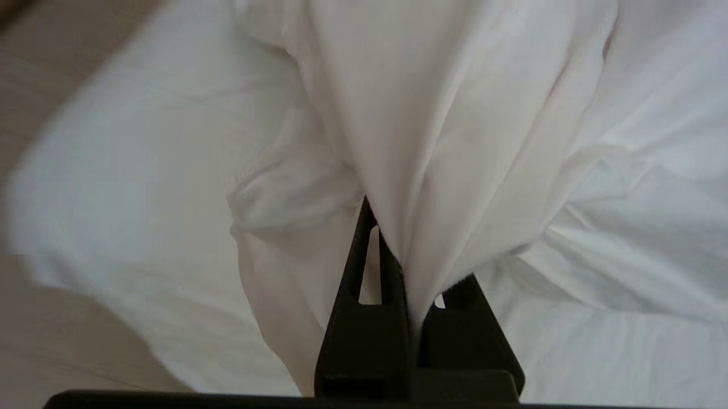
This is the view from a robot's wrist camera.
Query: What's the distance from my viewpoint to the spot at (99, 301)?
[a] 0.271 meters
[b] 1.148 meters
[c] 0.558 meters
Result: [a]
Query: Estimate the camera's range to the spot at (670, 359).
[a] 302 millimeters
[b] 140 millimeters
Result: [a]
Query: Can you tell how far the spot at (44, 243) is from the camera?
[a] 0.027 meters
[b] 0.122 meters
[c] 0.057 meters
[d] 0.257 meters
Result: [d]
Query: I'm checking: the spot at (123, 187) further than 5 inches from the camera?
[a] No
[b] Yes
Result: [b]
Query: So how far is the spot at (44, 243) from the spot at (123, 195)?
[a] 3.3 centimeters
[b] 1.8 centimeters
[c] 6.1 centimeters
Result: [c]
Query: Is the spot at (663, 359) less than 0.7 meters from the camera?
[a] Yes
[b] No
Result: [a]
